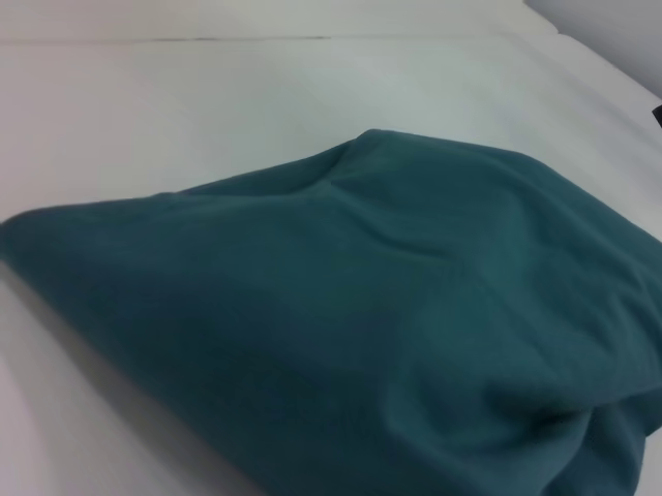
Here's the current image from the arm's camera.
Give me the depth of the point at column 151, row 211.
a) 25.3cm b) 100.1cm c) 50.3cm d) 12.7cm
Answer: a
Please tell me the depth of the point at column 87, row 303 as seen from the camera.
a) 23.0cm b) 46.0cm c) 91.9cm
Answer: a
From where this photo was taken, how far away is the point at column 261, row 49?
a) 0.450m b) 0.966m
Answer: a
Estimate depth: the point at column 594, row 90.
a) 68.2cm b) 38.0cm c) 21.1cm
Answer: a
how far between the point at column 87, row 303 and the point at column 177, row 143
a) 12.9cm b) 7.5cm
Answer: a
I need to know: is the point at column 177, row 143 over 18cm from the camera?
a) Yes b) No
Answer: a
